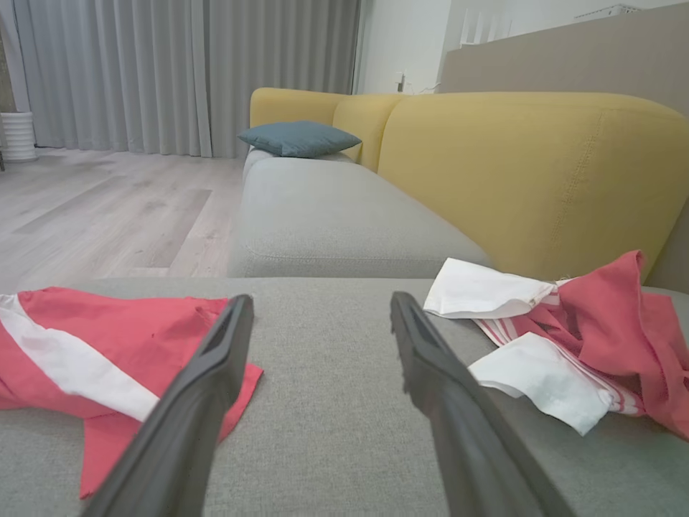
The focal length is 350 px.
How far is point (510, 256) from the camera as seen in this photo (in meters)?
0.792

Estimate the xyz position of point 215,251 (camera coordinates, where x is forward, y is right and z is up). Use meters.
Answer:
(1.434, -0.538, 0.029)

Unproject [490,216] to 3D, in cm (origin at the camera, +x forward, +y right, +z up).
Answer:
(85.9, 34.5, 9.9)

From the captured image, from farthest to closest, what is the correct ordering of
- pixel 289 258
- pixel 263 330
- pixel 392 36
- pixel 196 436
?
pixel 392 36 → pixel 289 258 → pixel 263 330 → pixel 196 436

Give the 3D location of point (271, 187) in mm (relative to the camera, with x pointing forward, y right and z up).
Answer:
(1035, -216, 209)

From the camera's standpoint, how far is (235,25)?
3193 millimetres

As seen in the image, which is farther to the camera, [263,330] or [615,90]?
[615,90]

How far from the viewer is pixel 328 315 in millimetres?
397

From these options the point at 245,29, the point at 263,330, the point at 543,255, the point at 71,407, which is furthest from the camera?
the point at 245,29

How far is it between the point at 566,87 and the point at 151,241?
1.591 m

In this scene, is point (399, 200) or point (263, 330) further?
point (399, 200)

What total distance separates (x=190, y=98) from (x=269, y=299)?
11.738 feet

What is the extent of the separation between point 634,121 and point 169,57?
3.655 metres

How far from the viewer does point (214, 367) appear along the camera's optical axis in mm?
75

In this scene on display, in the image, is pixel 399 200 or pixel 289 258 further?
pixel 399 200

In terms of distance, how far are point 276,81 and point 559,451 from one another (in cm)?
378.4

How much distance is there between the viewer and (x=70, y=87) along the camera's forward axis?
305.6cm

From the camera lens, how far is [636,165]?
66.0 centimetres

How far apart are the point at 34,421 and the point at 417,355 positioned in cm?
30.5

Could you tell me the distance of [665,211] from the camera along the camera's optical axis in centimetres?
71.3

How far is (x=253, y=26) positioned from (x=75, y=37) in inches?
62.28

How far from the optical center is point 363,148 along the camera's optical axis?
1.884m

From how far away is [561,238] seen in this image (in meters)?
0.707
